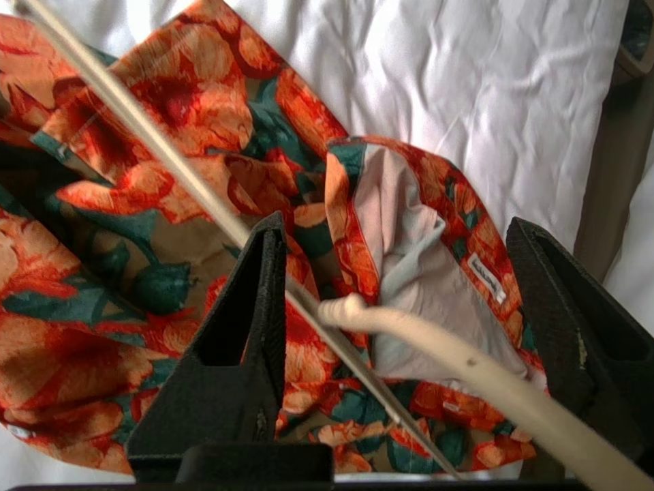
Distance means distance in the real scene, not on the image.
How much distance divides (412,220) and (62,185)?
24.6cm

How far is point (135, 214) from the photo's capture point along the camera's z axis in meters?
0.253

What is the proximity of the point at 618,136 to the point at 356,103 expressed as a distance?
1.003 meters

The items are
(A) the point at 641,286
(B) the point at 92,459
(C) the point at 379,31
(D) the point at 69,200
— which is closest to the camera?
(D) the point at 69,200

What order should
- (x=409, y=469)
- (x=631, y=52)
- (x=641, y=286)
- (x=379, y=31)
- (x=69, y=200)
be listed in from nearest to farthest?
(x=69, y=200)
(x=409, y=469)
(x=379, y=31)
(x=641, y=286)
(x=631, y=52)

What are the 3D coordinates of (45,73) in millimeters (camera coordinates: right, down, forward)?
(-168, -103, 282)

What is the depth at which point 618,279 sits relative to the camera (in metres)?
0.907

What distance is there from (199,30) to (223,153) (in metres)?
0.090

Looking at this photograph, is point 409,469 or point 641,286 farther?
point 641,286

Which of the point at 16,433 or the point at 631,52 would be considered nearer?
the point at 16,433

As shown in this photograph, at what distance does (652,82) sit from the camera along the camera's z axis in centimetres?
101.0

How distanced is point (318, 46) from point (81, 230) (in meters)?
0.237

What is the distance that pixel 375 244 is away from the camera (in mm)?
351

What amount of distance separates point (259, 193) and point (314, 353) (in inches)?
4.58

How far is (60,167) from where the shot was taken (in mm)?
273

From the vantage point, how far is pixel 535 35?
466mm

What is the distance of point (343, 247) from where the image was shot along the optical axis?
1.102 feet

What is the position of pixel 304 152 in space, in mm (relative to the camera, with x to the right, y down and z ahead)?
(-16, -72, 343)

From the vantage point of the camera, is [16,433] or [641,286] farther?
[641,286]

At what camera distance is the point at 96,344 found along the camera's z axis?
0.916 feet

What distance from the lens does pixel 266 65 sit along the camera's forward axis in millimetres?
344

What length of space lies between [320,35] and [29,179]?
0.243 meters

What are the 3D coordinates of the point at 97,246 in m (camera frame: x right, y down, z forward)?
(-0.131, 0.001, 0.266)
